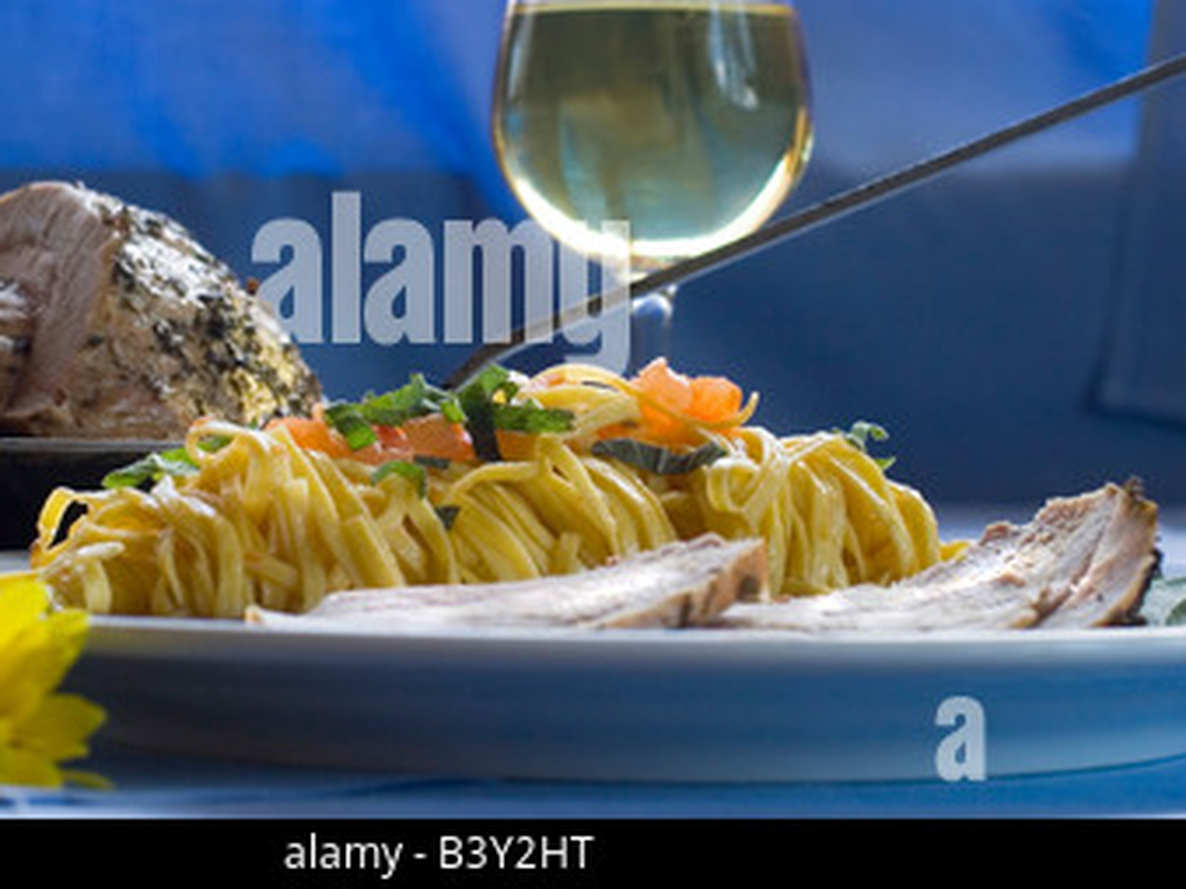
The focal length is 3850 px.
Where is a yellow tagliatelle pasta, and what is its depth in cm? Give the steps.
Position in the image: (481, 505)
Opposite edges: (40, 533), (914, 491)
Size in pixels = sqrt((914 - 40)^2 + (533 - 491)^2) = 875 px
True size ≈ 17.0 cm
Distance from the camera = focal length * true size / size in pixels = 3850 * 17.0 / 875 = 74.8 cm
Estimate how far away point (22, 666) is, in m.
0.60
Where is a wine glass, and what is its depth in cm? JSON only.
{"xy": [652, 50], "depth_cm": 95.1}
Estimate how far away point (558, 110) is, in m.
0.96
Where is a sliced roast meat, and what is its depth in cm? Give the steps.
Position in the image: (568, 596)
Opposite edges: (253, 621), (767, 575)
Size in pixels = sqrt((767 - 253)^2 + (621 - 575)^2) = 516 px
True size ≈ 8.7 cm
Distance from the camera = focal length * true size / size in pixels = 3850 * 8.7 / 516 = 64.9 cm
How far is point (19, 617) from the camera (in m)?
0.60
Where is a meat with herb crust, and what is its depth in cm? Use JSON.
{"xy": [124, 320], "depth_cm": 89.8}
